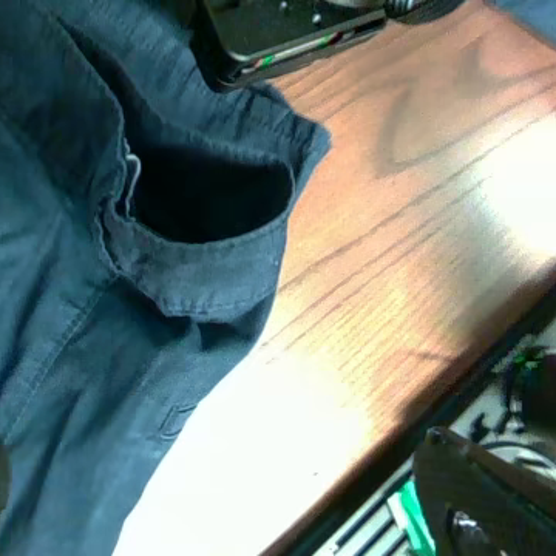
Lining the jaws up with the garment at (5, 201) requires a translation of 3.4in left and 0.3in up.
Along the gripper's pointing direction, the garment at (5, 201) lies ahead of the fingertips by 5.2in.
